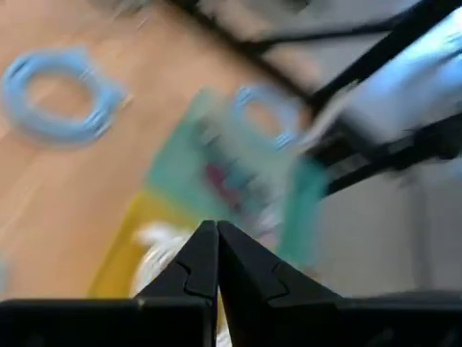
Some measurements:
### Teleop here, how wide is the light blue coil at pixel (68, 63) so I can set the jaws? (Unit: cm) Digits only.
16.0

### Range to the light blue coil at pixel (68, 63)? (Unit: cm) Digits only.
46.9

